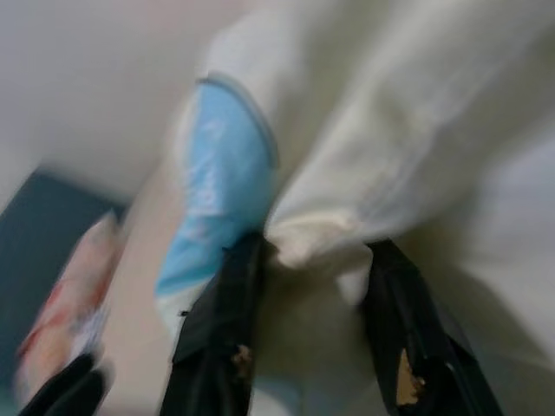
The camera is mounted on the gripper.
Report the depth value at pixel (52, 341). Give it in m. 0.851 m
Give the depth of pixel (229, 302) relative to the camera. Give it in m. 0.072 m
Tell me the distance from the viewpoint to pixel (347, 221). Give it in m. 0.078 m
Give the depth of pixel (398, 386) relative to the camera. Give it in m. 0.068 m
